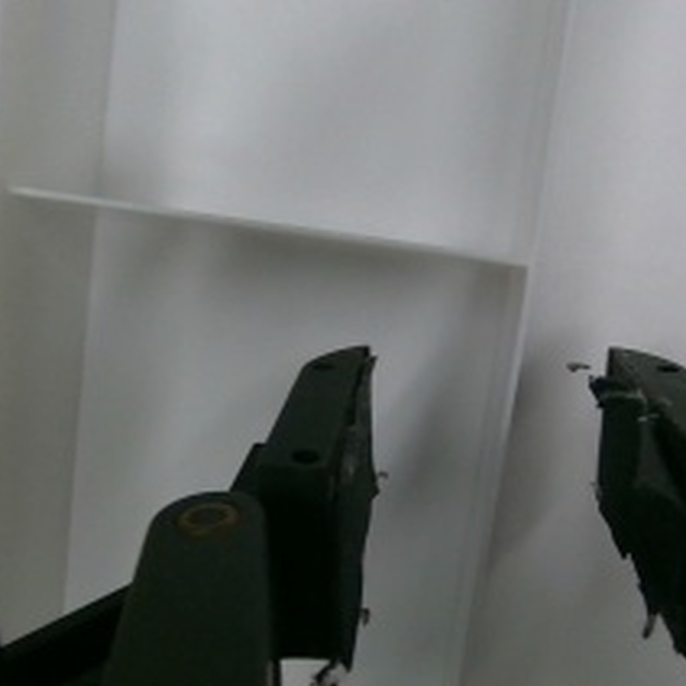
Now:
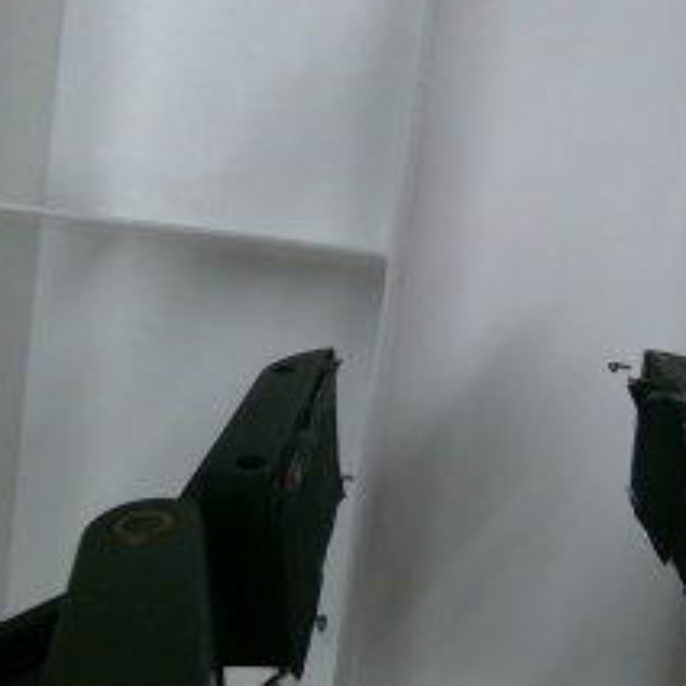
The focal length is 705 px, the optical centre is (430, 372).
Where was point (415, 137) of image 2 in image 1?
[542, 108]
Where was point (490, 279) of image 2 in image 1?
[624, 282]
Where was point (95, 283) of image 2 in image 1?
[159, 279]
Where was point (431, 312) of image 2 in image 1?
[553, 320]
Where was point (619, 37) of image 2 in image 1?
out of view
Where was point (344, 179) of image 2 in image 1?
[453, 159]
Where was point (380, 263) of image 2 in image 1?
[503, 267]
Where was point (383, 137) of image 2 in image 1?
[501, 108]
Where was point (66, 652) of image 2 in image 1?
on the gripper
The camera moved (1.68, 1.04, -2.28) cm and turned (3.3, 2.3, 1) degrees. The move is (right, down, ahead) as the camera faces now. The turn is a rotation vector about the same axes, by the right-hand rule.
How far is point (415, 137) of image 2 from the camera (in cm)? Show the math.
Same point in image 1: (542, 108)
Lens distortion: small
Without the rotation = (542, 108) rotated by (-3.3, -2.3, -1) degrees = (507, 153)
Disparity in x = 507 - 415 = 92 px
Pixels from centre = 507 - 430 = 77 px
Depth = (focal length * move right - pixels from centre * move ahead) / disparity = (705 * 1.68 - 77 * (-2.28)) / 92 = (1184.4 - (-175.56)) / 92 = 1359.96 / 92 = 14.8 cm
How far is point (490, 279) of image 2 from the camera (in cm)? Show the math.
Same point in image 1: (624, 282)
Lens distortion: small
Without the rotation = (624, 282) rotated by (-3.3, -2.3, -1) degrees = (592, 321)
Disparity in x = 592 - 490 = 102 px
Pixels from centre = 592 - 430 = 162 px
Depth = (focal length * move right - pixels from centre * move ahead) / disparity = (705 * 1.68 - 162 * (-2.28)) / 102 = (1184.4 - (-369.36)) / 102 = 1553.76 / 102 = 15.2 cm
